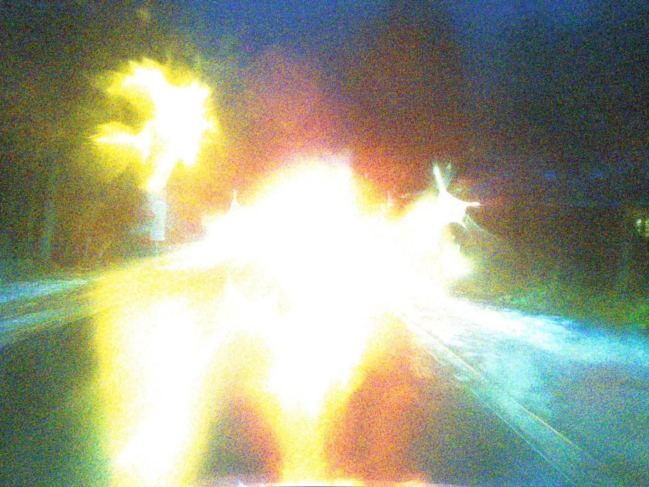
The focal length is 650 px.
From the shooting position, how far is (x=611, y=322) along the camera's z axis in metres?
11.3

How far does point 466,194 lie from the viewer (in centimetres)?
2630

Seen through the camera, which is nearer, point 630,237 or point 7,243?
point 630,237

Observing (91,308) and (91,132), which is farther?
(91,132)

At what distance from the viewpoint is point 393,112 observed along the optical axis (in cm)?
4968

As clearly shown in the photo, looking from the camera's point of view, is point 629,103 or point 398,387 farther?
point 629,103

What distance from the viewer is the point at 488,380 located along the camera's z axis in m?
7.32

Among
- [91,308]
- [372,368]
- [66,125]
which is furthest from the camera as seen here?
[66,125]

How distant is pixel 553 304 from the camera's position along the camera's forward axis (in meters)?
14.4

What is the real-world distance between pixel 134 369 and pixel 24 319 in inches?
212

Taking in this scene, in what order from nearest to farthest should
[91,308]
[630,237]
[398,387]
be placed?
[398,387] → [91,308] → [630,237]

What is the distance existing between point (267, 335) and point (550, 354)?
4260 millimetres

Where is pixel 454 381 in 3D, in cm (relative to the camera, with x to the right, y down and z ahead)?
(145, 147, 733)

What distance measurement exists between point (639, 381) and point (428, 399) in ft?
7.35

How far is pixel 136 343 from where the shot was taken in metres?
9.58

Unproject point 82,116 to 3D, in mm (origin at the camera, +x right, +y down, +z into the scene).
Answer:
(-8410, -4185, 22586)

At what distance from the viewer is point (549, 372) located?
7.31m

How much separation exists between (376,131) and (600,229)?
3099 centimetres

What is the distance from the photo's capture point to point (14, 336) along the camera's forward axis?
10.1m

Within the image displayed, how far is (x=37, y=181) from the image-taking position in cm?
3266

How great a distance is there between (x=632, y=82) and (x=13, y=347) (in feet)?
58.0

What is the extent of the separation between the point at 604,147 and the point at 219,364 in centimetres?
1733

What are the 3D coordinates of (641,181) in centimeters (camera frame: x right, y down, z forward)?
(1100, -206, 2290)
